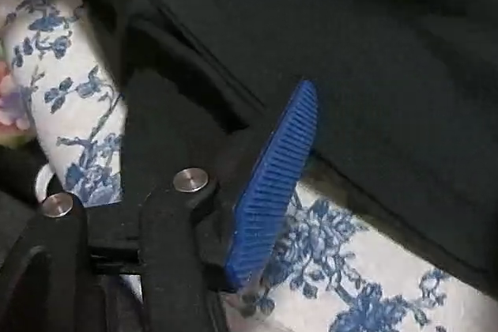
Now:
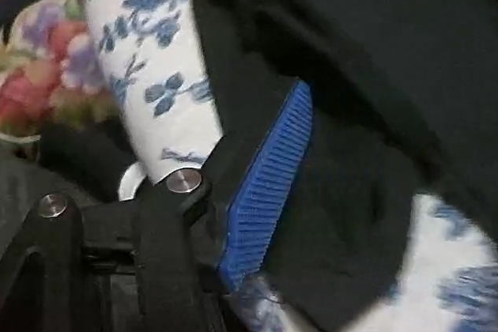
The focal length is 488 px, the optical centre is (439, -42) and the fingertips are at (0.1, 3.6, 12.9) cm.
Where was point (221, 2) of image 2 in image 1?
[108, 9]
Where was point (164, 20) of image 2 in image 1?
[60, 37]
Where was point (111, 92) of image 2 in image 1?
[25, 106]
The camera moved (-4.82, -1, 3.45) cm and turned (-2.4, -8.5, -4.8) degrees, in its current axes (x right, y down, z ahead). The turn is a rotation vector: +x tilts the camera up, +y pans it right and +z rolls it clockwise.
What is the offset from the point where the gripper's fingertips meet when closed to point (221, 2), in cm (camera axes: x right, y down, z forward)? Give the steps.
In image 1: (108, 9)
Lens distortion: too large to triangulate
Estimated depth ~ 18.4 cm
Right of the camera ~ -8.9 cm
Down from the camera ~ 1.8 cm
From the fingertips = (right, down, depth) - fingertips = (-8.9, 1.8, 18.4) - (0.1, 3.6, 12.9) = (-9.0, -1.8, 5.5) cm
Would closing now pinch that exact spot? no
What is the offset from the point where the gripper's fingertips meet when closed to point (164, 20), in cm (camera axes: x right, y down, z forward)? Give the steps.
In image 1: (60, 37)
Lens distortion: too large to triangulate
Estimated depth ~ 18.7 cm
Right of the camera ~ -12.0 cm
Down from the camera ~ 2.7 cm
From the fingertips = (right, down, depth) - fingertips = (-12.0, 2.7, 18.7) - (0.1, 3.6, 12.9) = (-12.1, -0.9, 5.8) cm
Would closing now pinch that exact spot? no
